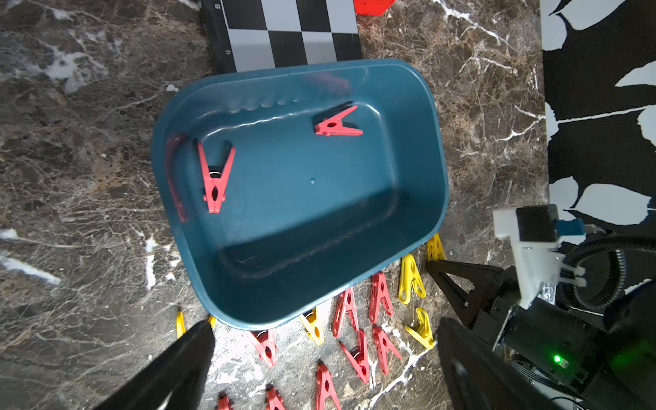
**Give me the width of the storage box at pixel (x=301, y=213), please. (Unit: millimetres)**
Somewhere near 164 millimetres.

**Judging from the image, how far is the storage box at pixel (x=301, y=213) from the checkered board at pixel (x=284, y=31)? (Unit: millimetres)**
They're about 155 millimetres apart.

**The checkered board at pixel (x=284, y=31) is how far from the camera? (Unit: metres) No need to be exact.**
Depth: 0.20 metres.

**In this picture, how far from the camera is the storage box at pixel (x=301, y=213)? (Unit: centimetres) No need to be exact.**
The depth is 24 centimetres.

